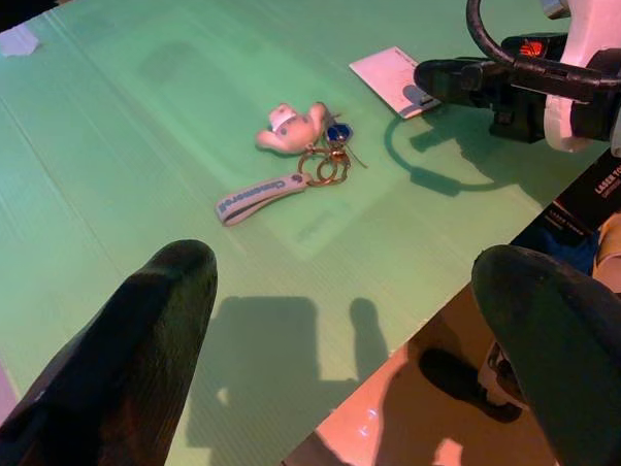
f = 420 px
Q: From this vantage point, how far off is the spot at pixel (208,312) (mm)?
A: 98 mm
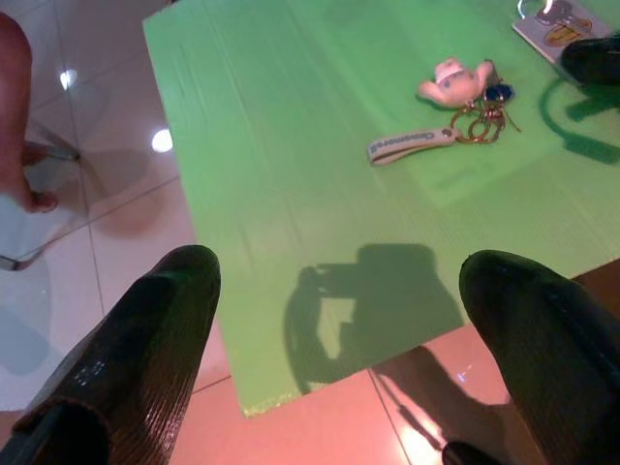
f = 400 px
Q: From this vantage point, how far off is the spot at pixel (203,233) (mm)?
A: 313 mm
